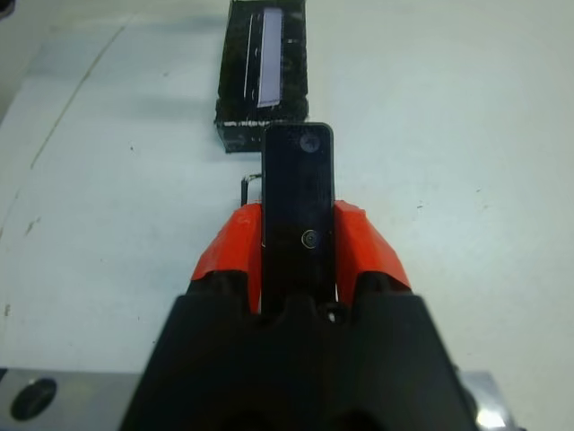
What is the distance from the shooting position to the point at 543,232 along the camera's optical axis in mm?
147

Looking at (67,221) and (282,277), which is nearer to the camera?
(282,277)

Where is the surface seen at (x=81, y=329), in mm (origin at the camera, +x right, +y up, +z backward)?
(-111, -50, -137)

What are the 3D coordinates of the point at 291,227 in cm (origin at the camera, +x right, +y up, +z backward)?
(-0.2, 0.2, -11.2)

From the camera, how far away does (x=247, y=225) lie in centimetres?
9.8

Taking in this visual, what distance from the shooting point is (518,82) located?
184 mm

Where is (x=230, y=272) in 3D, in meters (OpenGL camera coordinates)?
(-0.018, -0.011, -0.075)

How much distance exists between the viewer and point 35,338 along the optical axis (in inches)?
5.35

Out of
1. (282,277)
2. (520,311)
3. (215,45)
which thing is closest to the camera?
(282,277)

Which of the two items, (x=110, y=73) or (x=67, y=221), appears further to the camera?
(x=110, y=73)

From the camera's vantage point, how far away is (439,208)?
0.500 ft

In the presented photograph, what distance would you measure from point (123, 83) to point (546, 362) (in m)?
0.308

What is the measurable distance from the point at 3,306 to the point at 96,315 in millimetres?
57

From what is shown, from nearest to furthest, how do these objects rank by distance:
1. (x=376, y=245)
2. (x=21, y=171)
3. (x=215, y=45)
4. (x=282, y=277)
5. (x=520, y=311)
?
(x=376, y=245) → (x=282, y=277) → (x=520, y=311) → (x=21, y=171) → (x=215, y=45)

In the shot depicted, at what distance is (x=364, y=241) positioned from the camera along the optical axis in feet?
0.288

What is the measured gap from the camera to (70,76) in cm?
19.8

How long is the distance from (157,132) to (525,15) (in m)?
0.302

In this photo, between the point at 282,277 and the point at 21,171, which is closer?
the point at 282,277

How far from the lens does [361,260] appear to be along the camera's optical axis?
80 millimetres

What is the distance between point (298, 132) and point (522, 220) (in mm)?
136

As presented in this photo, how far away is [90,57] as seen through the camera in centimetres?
20.5

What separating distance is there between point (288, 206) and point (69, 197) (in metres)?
0.146

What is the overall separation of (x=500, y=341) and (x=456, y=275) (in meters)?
0.036
